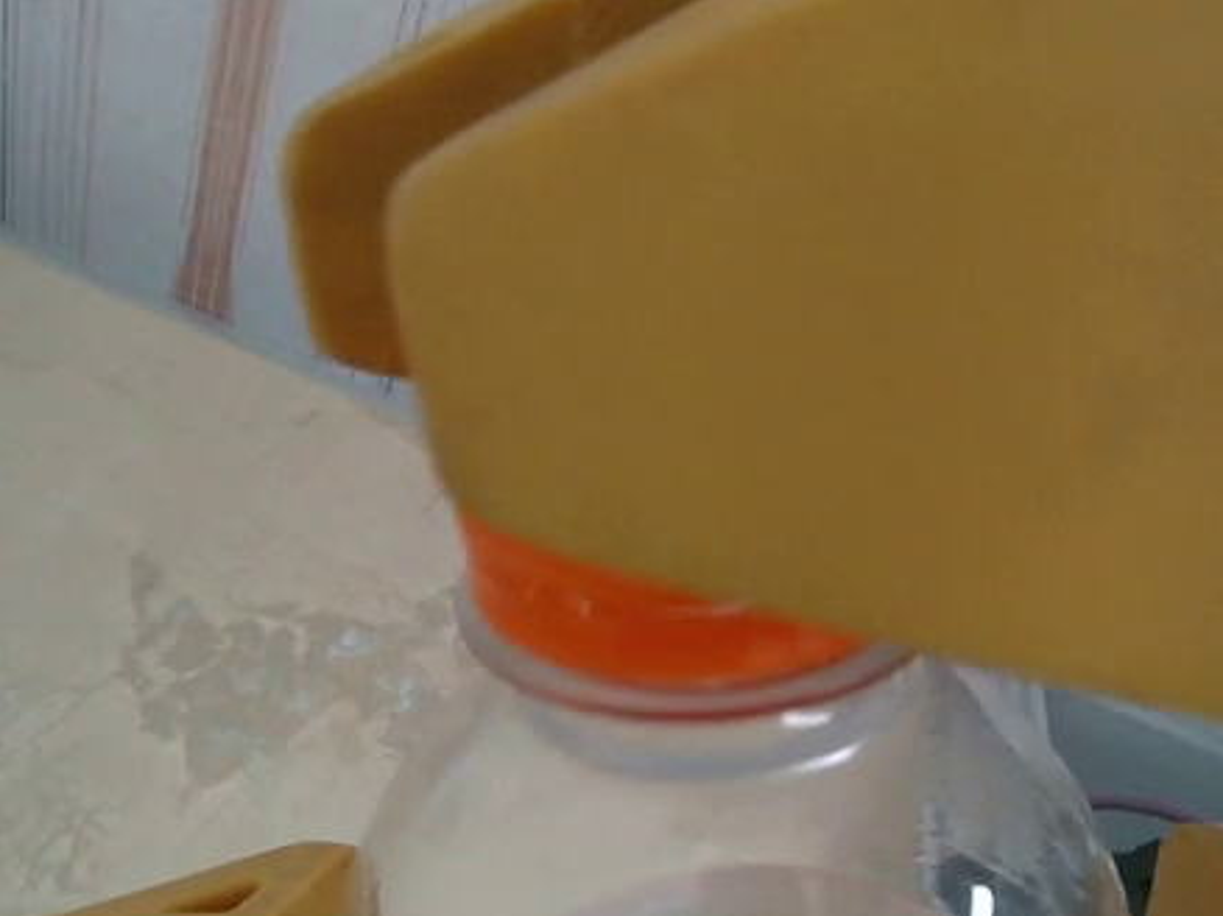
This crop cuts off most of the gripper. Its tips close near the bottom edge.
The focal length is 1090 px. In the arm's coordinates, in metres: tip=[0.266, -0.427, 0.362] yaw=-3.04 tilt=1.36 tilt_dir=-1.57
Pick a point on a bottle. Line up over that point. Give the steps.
Bottle: pixel (721, 886)
Going straight down, the gripper lands at: (754, 878)
Error right in the image ≈ -0.011 m
Error up in the image ≈ -0.014 m
Image right, in the arm's axes = (cos(yaw), sin(yaw)) = (cos(-3.04), sin(-3.04)) = (-0.995, -0.101)
Image up, in the arm's axes = (-sin(yaw), cos(yaw)) = (0.101, -0.995)
Move = error right · image right + error up · image up = -0.011 · (-0.995, -0.101) + (-0.014) · (0.101, -0.995) = (0.010, 0.015) m
Target = tip + move = (0.266, -0.427) + (0.010, 0.015) = (0.276, -0.412) m
Length of the move = √(0.010² + 0.015²) = 0.018 m
Lined up to begin with (within 0.02 m)? 0.018 < 0.02, so yes
